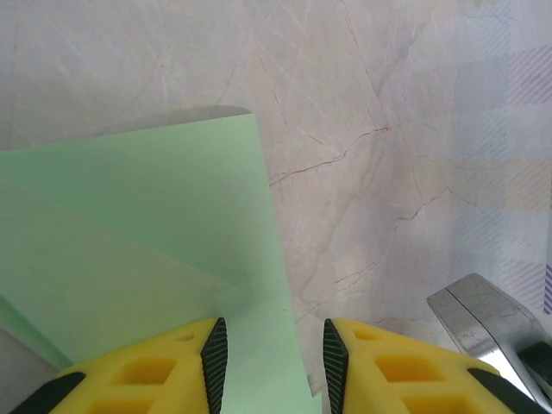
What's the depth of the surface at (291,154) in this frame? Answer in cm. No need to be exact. 11 centimeters
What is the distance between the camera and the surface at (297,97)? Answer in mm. 115 millimeters
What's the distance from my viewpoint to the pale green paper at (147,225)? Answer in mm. 81 millimeters
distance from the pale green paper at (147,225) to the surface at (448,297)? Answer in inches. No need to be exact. 5 inches
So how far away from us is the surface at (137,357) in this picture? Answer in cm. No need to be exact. 7 centimeters
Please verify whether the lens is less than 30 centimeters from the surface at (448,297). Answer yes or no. Yes
